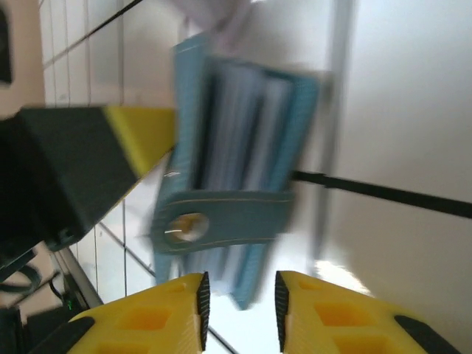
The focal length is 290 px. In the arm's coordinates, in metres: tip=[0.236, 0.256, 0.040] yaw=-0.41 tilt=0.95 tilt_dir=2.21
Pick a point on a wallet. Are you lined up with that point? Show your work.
Wallet: pixel (245, 113)
Going straight down, the gripper lands at: (302, 265)
Error right in the picture ≈ -0.010 m
Error up in the picture ≈ 0.058 m
Picture right, in the arm's axes = (cos(yaw), sin(yaw)) = (cos(-0.41), sin(-0.41)) = (0.917, -0.399)
Picture up, in the arm's axes = (-sin(yaw), cos(yaw)) = (0.399, 0.917)
Move = error right × picture right + error up × picture up = -0.010 × (0.917, -0.399) + 0.058 × (0.399, 0.917) = (0.014, 0.057) m
Goal = tip + move = (0.236, 0.256) + (0.014, 0.057) = (0.250, 0.313) m
Distance to move = √(0.014² + 0.057²) = 0.059 m
Lined up (within 0.02 m)? 0.059 ≥ 0.02, so no
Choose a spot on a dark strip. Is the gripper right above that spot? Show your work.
Dark strip: pixel (451, 206)
Going straight down, the gripper lands at: (302, 265)
Error right in the picture ≈ 0.048 m
Error up in the picture ≈ 0.027 m
Picture right, in the arm's axes = (cos(yaw), sin(yaw)) = (cos(-0.41), sin(-0.41)) = (0.917, -0.399)
Picture up, in the arm's axes = (-sin(yaw), cos(yaw)) = (0.399, 0.917)
Move = error right × picture right + error up × picture up = 0.048 × (0.917, -0.399) + 0.027 × (0.399, 0.917) = (0.055, 0.006) m
Goal = tip + move = (0.236, 0.256) + (0.055, 0.006) = (0.291, 0.262) m
Distance to move = √(0.055² + 0.006²) = 0.055 m
Lined up (within 0.02 m)? 0.055 ≥ 0.02, so no
